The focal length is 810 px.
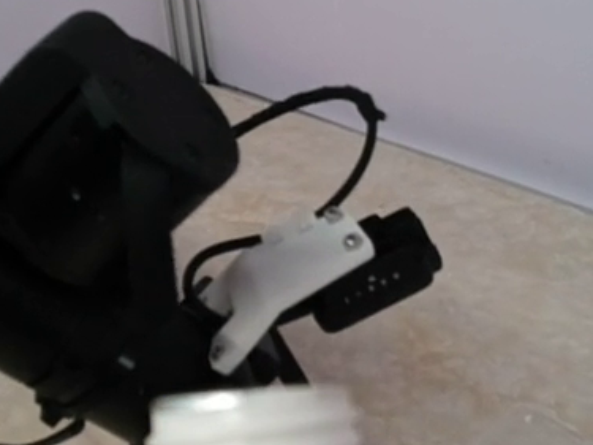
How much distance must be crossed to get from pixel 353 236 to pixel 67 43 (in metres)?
0.130

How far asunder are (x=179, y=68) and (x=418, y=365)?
0.278 m

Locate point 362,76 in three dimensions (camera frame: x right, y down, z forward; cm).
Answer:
(6.7, -14.6, 80.3)

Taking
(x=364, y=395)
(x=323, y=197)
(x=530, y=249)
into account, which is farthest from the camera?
(x=323, y=197)

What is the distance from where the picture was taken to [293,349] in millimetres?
498

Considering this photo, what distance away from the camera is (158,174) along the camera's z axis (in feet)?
0.722

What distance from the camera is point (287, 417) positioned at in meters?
0.078

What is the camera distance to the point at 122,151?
217mm

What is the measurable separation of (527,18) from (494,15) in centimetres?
3.2

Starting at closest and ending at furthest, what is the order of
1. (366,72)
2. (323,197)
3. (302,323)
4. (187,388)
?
(187,388), (302,323), (323,197), (366,72)

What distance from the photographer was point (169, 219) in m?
0.231

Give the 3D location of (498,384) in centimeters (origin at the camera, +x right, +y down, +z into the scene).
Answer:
(11.8, 9.3, 45.7)

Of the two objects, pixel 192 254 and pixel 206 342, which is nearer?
pixel 206 342

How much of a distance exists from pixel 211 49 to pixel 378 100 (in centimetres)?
29.3

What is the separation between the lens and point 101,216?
0.227 meters

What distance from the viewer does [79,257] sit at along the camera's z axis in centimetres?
23.4

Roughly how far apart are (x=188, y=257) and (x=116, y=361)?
0.337 metres

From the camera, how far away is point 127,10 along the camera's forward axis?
936 mm

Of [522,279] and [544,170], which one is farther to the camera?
[544,170]

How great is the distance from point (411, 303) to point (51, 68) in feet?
1.177

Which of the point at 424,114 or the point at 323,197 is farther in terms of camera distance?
the point at 424,114

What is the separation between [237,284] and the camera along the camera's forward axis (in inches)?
12.20

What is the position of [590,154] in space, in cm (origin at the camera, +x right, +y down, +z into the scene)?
(24.0, -5.6, 63.9)
